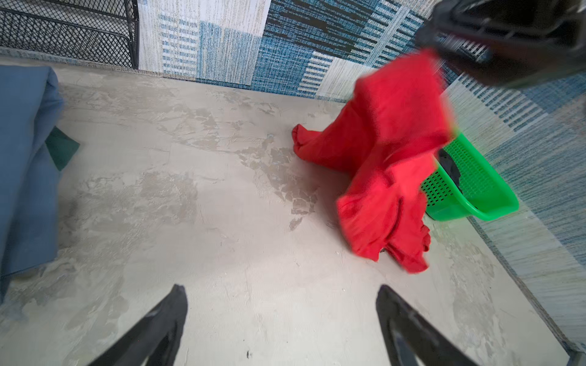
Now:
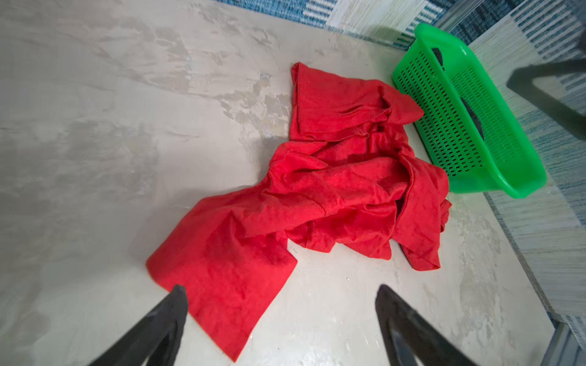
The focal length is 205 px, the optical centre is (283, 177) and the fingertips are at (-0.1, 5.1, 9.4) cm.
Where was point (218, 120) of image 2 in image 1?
[237, 168]
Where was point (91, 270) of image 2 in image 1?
[154, 270]
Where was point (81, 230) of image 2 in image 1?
[148, 243]
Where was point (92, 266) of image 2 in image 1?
[154, 267]
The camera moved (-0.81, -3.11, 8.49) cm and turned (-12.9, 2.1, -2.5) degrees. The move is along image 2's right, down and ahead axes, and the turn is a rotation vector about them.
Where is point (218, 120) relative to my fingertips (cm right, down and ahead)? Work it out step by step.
Match in image 1: (237, 168)
Lens distortion: small, but non-square pixels can throw off triangulation
Estimated depth ≈ 26.7 cm
Right of the camera ≈ -8.5 cm
Down from the camera ≈ -6.9 cm
From the fingertips = (right, down, depth) − fingertips = (-8.5, -6.9, 26.7) − (-0.1, 5.1, 9.4) = (-8.4, -12.0, 17.3) cm
Between the fingers? no
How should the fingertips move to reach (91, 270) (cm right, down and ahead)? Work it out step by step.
Match in image 1: (154, 270)
Lens distortion: small
Corrected for the turn = (154, 270) rotated by (12.9, -2.1, 2.5) degrees = (150, 215)
Shift in x = 150 − 91 = 59 px
Pixels from centre = 150 − 283 = -133 px
Depth = (focal length × move right − pixels from centre × move ahead) ÷ shift = (205 × (-0.81) − (-133) × 8.49) ÷ 59 = (-166.05 − (-1129.17)) ÷ 59 = 963.12 ÷ 59 = 16.3 cm
Right of the camera ≈ -15.3 cm
Down from the camera ≈ 6.9 cm
From the fingertips = (right, down, depth) − fingertips = (-15.3, 6.9, 16.3) − (-0.1, 5.1, 9.4) = (-15.2, 1.8, 6.9) cm
Between the fingers? no
